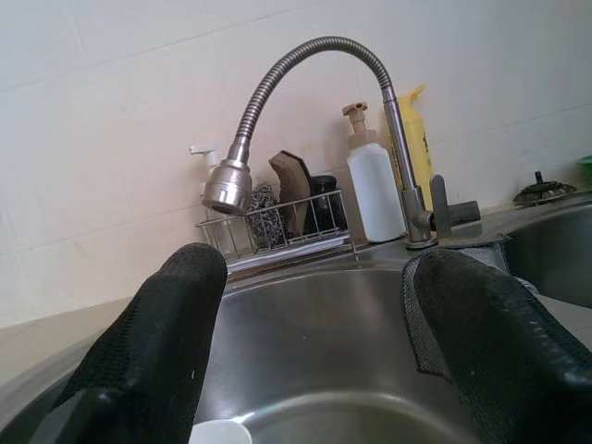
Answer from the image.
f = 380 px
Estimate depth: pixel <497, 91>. approx. 55.8 cm
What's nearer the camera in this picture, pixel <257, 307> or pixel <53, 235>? pixel <257, 307>
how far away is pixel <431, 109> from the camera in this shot approx. 55.5 cm
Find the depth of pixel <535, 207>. approx. 50.2 cm
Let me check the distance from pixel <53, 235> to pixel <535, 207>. approx. 69.5 cm
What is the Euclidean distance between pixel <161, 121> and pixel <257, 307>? approx. 31.4 cm
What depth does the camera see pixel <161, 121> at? approx. 56.1 cm
